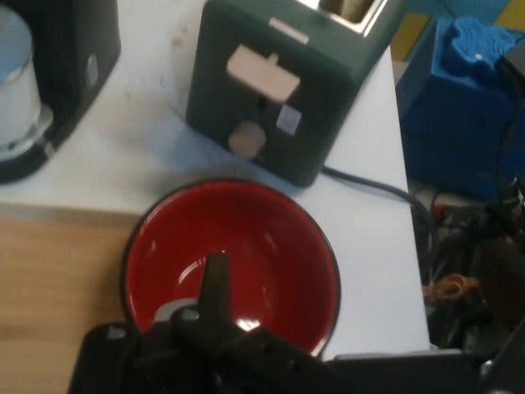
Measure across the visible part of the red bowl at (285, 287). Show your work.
Physical size ≈ 15.1 cm
Edge pixels: (126, 248), (338, 276)
Size in the image = √((338 − 126)² + (276 − 248)²) = 214 px
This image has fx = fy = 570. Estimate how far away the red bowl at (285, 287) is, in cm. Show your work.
Depth = focal length × physical size / size in the image = 570 × 15.1 / 214 = 40.2 cm
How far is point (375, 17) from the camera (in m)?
0.425
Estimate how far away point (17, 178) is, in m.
0.459
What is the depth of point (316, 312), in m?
0.407
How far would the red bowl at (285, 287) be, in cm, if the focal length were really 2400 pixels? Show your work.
Depth = focal length × physical size / size in the image = 2400 × 15.1 / 214 = 169.3 cm
